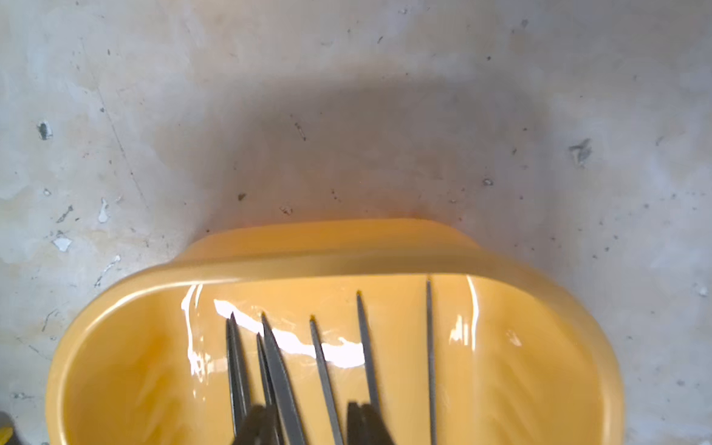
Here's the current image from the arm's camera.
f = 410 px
- Which sits in front relative to the camera, the spot at pixel [333, 45] or the spot at pixel [705, 221]?
- The spot at pixel [333, 45]
- Which lies at the greater depth: the spot at pixel [633, 410] or the spot at pixel [98, 55]?
- The spot at pixel [633, 410]
- What's the straight distance from the spot at pixel [633, 410] over to the spot at pixel [327, 107]?
- 18.7 cm
- Let me know the depth of the spot at pixel [327, 107].
- 15.8 cm
